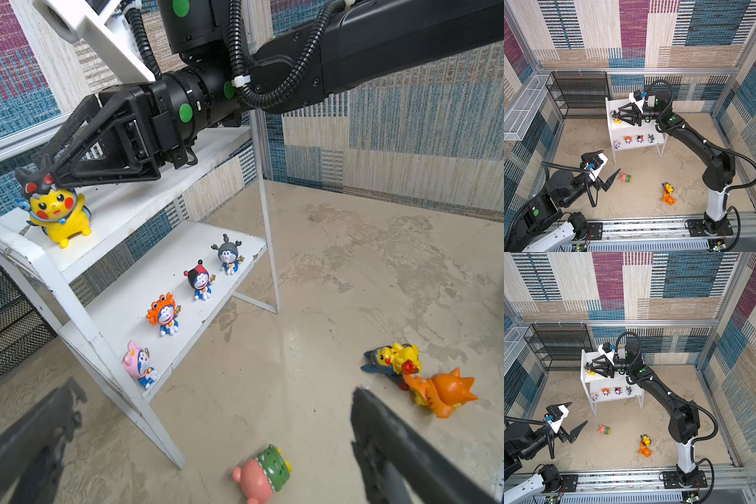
Relative to the gripper, the black-hooded toy @ (56, 209) is on the left.
The gripper's remaining advance to be level with the black-hooded toy @ (56, 209) is 6 inches.
In this camera frame, the fingers aim at the black-hooded toy @ (56, 209) once they move up.
